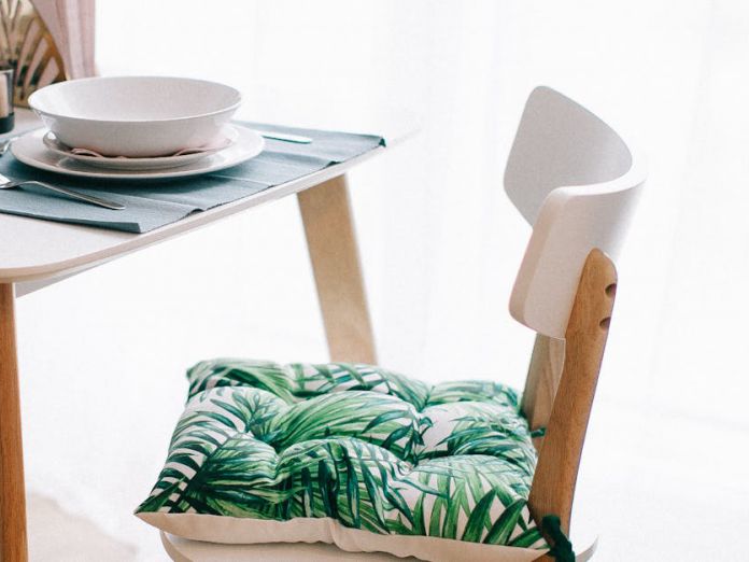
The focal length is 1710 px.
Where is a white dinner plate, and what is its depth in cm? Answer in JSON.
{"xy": [79, 168], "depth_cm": 178.1}
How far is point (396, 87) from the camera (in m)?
2.753
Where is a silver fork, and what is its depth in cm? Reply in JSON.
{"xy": [10, 184], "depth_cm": 173.8}
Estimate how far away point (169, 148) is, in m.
1.788
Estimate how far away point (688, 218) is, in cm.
259.0
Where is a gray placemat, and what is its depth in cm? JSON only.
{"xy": [137, 196], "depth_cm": 172.5}
